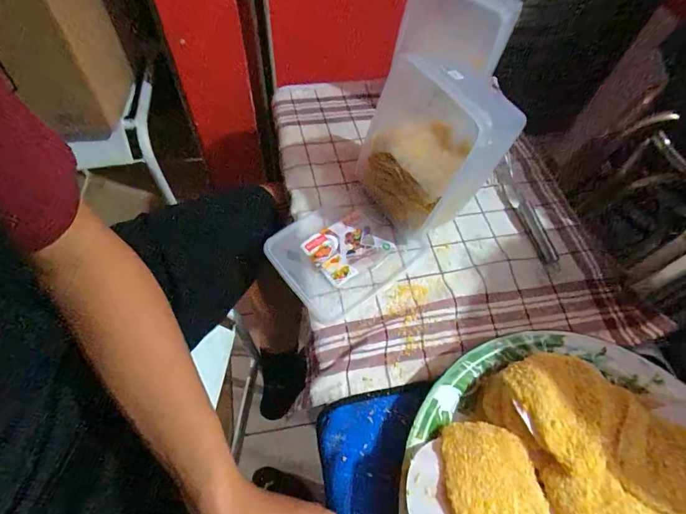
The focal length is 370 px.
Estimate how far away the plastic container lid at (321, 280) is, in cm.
52.3
